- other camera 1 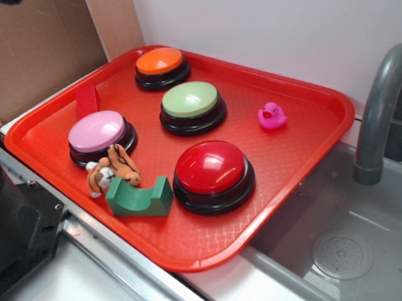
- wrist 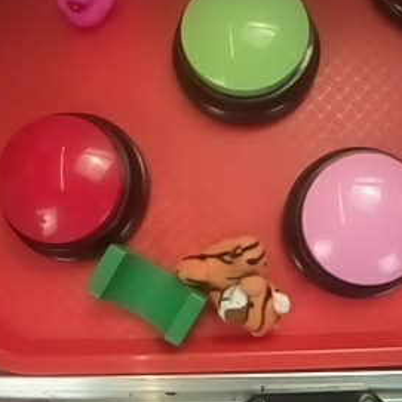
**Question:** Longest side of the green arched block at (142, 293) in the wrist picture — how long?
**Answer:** 5.9 cm

